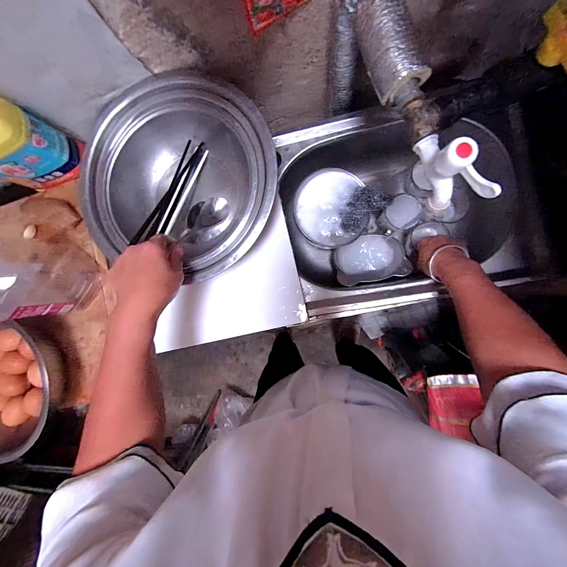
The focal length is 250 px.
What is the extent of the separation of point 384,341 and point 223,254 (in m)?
0.96

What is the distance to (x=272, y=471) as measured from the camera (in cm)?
19.8

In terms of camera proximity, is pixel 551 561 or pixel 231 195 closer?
pixel 551 561

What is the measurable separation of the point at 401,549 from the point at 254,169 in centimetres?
41.5

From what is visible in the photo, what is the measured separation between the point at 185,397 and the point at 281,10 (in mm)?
1532

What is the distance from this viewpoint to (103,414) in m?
0.27

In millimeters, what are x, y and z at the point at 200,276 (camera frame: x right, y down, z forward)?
(-127, -10, 378)

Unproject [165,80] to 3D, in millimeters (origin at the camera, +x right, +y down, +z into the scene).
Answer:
(-188, -322, 396)

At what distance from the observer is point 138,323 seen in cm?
28.7

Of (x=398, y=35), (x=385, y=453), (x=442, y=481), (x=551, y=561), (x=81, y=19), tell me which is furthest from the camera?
(x=81, y=19)

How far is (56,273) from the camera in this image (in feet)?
1.57

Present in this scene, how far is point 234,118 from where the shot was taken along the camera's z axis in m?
0.38

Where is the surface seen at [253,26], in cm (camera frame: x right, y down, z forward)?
(-4.0, -34.4, 33.4)

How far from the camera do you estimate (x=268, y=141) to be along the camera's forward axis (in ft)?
1.18

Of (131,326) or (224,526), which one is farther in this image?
(131,326)

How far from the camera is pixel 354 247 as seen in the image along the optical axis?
1.831 feet

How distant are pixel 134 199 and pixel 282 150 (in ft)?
0.92

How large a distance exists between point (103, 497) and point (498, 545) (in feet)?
0.99

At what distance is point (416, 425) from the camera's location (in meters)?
0.24

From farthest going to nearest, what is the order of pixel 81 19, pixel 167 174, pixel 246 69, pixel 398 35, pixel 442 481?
1. pixel 167 174
2. pixel 246 69
3. pixel 81 19
4. pixel 398 35
5. pixel 442 481

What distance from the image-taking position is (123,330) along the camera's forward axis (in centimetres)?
28.1

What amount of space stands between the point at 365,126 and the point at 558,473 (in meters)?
0.51

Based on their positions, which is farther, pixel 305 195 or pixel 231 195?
pixel 305 195
